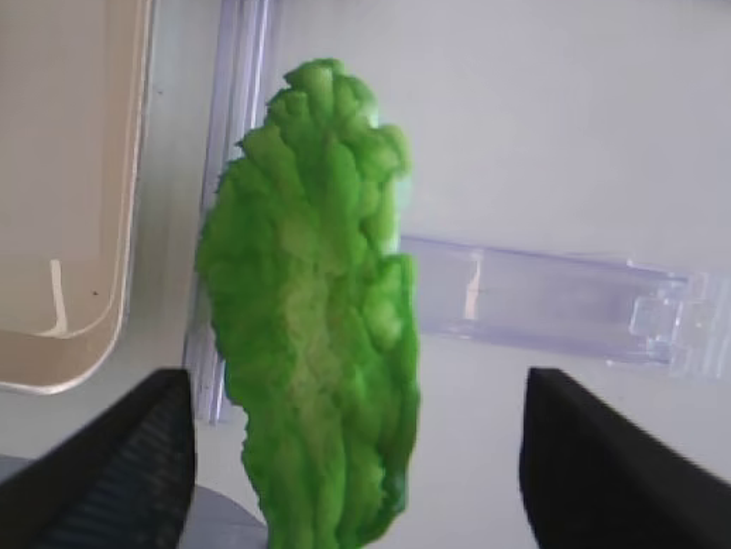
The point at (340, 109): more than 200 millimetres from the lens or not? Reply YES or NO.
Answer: NO
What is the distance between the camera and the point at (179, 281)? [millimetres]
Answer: Approximately 239 millimetres
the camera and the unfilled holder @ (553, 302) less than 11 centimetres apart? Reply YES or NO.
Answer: NO
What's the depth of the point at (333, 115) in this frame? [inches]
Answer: Approximately 5.4 inches
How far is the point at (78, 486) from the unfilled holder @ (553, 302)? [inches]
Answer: Approximately 7.5 inches
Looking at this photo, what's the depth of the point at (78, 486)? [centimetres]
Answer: Approximately 8.0 centimetres
